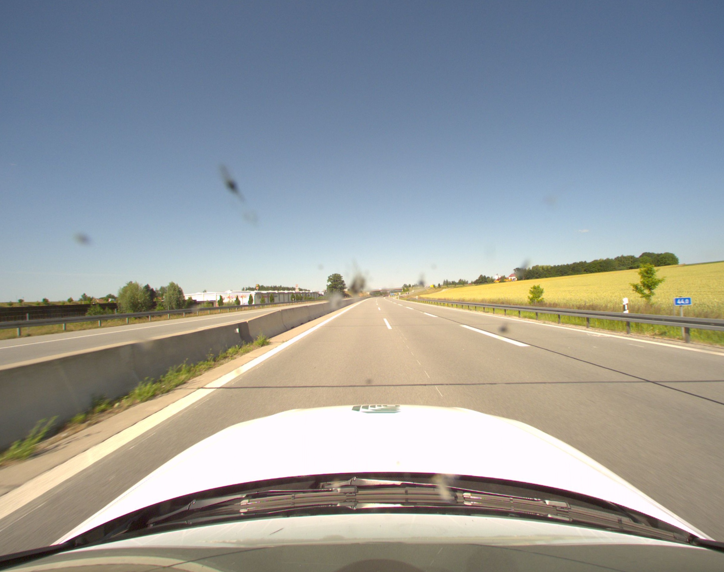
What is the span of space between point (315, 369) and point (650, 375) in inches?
247

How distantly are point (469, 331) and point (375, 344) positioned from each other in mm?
4850

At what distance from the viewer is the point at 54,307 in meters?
67.5

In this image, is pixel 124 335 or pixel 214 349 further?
pixel 124 335

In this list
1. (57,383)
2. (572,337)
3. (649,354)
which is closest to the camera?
(57,383)

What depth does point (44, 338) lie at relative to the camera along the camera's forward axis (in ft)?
45.8

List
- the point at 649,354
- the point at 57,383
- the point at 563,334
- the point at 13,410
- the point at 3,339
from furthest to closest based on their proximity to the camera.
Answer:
the point at 3,339
the point at 563,334
the point at 649,354
the point at 57,383
the point at 13,410

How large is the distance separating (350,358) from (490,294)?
74670mm

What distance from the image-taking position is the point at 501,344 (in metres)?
8.61

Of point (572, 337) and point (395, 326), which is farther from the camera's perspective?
point (395, 326)

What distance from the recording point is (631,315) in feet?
33.8

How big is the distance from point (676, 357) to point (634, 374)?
7.97 ft

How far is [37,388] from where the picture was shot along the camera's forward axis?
3.65 meters

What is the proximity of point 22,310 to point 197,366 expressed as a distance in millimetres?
85469

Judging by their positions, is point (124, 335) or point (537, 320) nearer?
point (124, 335)

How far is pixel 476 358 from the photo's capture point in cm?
671

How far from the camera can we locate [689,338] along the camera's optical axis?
8420 mm

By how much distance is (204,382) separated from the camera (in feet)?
17.7

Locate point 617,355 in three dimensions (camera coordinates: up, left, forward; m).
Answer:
(-1.66, -6.22, 6.89)

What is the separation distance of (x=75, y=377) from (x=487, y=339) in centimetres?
990

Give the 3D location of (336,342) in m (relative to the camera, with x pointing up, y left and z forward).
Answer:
(-1.83, 0.81, 9.53)

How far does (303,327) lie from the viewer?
49.3 feet

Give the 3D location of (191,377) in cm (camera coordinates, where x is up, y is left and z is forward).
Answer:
(-172, 322, 566)
